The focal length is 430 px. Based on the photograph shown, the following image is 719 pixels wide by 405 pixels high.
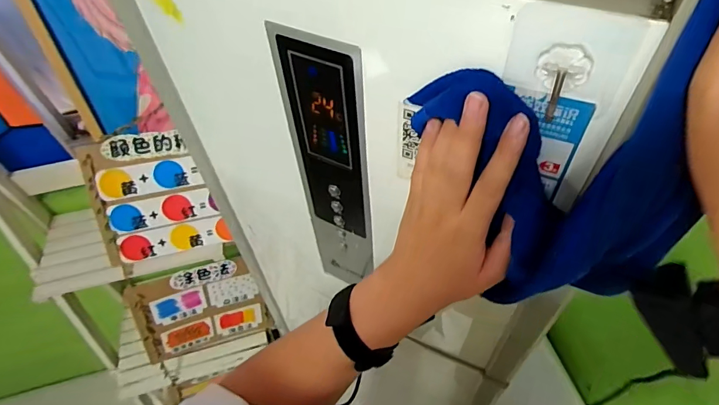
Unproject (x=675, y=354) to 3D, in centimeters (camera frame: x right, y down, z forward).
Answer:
(19.8, 9.5, 25.9)

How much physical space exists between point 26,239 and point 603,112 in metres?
1.18

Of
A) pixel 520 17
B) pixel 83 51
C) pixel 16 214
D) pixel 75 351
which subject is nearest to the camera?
pixel 520 17

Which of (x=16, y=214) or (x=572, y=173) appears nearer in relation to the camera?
(x=572, y=173)

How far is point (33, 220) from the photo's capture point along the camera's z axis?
0.95 m

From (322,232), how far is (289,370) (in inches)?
7.81

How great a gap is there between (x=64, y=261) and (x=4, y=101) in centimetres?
30.5

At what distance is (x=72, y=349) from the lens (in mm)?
1365

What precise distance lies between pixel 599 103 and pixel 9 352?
5.343 feet

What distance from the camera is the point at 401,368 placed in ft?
4.38

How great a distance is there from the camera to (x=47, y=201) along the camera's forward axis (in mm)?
888

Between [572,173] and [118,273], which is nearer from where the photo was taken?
[572,173]

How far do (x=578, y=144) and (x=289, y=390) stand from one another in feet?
0.96

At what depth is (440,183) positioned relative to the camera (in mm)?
280

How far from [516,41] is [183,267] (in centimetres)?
79.8

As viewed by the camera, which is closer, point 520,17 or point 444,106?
point 520,17

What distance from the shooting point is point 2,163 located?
2.628 ft

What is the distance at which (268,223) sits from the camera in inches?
36.94

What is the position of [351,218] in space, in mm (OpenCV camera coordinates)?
(-8, 17, 445)

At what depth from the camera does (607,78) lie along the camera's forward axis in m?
0.22

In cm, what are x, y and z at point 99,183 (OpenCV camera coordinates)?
(-45.8, -3.3, 76.8)

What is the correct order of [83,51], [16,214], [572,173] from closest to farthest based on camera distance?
1. [572,173]
2. [83,51]
3. [16,214]

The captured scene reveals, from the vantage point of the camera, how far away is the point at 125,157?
0.77 m
